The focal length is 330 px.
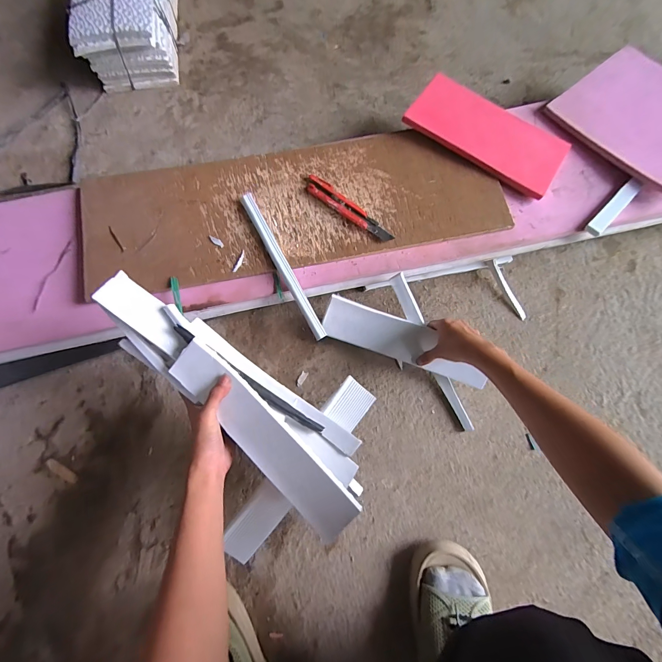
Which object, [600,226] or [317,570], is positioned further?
[600,226]

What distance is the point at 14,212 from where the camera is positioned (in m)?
0.571

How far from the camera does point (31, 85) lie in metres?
0.718

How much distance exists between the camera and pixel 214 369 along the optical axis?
0.396 meters

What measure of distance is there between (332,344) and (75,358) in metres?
0.430

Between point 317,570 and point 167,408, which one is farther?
point 167,408

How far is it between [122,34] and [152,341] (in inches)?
23.96

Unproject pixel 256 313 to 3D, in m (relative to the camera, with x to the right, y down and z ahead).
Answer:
(-0.130, -0.031, 0.588)

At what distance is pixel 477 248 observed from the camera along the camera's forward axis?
561mm

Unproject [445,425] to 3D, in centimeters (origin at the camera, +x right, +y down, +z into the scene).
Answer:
(18.4, 15.2, 53.8)

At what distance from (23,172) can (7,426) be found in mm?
491

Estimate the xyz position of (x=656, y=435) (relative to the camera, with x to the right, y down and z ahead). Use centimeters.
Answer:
(51.6, 16.5, 53.1)

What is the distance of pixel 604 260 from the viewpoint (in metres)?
0.605

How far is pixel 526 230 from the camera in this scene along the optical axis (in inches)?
22.11

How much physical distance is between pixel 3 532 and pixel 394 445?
1.956 ft

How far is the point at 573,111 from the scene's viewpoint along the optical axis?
0.591m

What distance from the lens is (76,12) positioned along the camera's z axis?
24.32 inches

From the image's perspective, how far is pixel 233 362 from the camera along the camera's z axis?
0.421m

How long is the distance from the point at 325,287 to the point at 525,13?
0.814 metres

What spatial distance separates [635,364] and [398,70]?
74.2 centimetres

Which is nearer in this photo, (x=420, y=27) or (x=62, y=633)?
(x=62, y=633)
